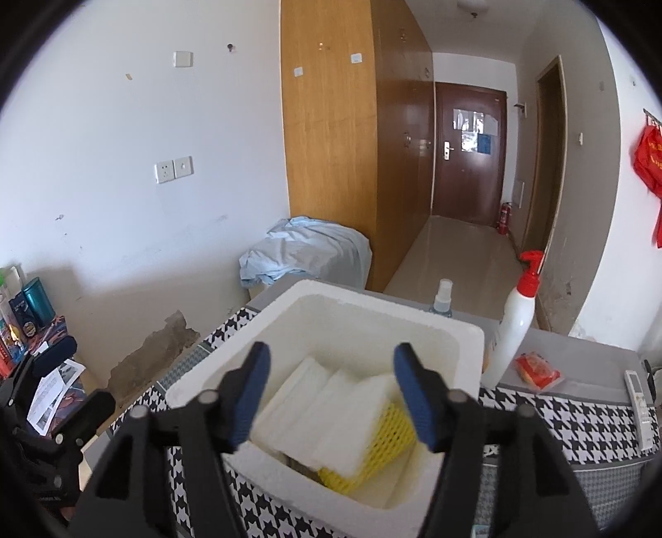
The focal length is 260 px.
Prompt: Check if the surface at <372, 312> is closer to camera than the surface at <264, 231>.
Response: Yes

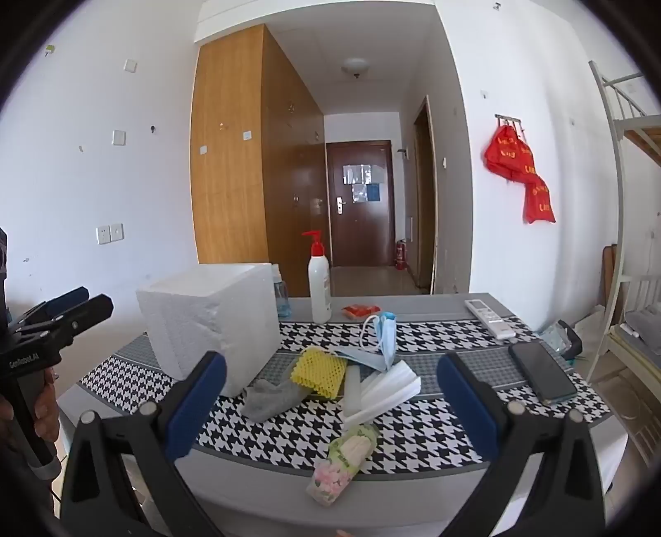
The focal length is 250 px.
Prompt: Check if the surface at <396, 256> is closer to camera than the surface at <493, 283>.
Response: No

